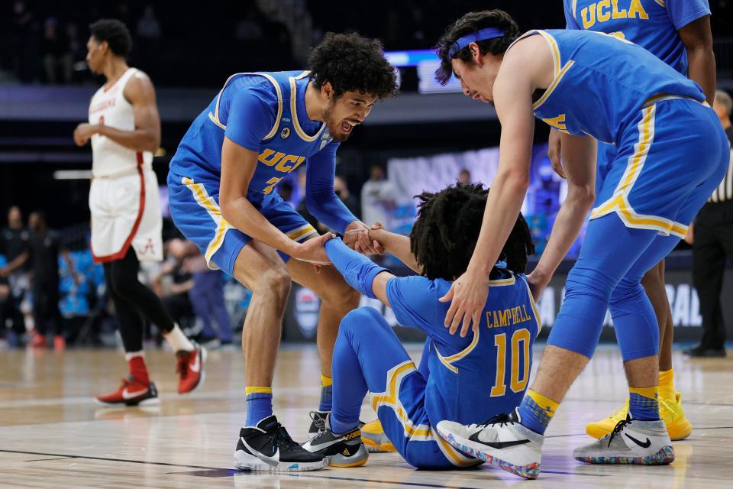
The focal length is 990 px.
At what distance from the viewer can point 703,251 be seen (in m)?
8.30

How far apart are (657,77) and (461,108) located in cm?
1714

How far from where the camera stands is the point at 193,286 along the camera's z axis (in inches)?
492

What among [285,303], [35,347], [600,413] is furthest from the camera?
[35,347]

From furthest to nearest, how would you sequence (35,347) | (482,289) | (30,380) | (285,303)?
(35,347) → (30,380) → (285,303) → (482,289)

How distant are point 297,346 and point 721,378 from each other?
6305mm

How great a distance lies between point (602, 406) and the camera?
192 inches

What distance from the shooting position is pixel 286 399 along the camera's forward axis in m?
5.54

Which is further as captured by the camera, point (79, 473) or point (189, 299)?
point (189, 299)

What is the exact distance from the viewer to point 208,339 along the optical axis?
12.7m

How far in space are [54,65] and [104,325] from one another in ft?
25.3

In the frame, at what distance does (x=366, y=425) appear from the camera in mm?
3615

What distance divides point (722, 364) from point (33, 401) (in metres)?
4.86

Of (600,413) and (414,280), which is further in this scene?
(600,413)

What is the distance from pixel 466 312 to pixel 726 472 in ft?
2.97

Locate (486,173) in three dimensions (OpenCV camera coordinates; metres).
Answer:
(2.35, -1.38, 19.42)

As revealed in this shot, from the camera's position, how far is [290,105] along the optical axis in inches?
144

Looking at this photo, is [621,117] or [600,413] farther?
[600,413]

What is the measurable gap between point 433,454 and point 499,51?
1.26 m

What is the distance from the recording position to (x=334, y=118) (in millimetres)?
3613

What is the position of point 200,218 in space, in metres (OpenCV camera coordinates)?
(-0.64, -0.10, 3.84)

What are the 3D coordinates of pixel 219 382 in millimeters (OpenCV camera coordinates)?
(-1041, 977, 7039)

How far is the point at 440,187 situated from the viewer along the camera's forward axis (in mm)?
19500
